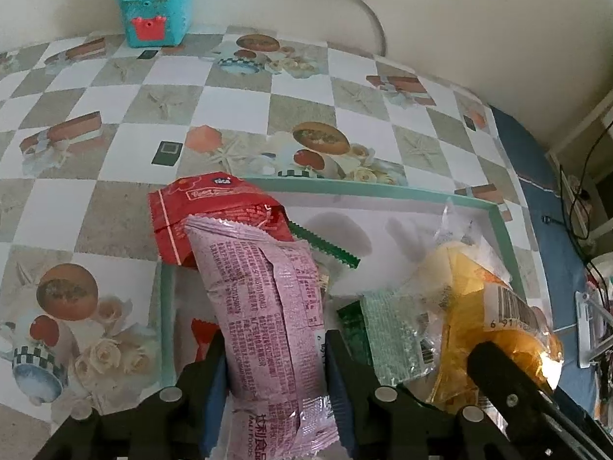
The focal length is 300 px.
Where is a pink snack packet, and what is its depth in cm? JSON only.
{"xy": [261, 284], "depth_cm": 10.4}
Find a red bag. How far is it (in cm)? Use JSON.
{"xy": [223, 196], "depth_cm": 15.1}
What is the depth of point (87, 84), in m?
0.233
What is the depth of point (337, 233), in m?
0.216
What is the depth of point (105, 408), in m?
0.149
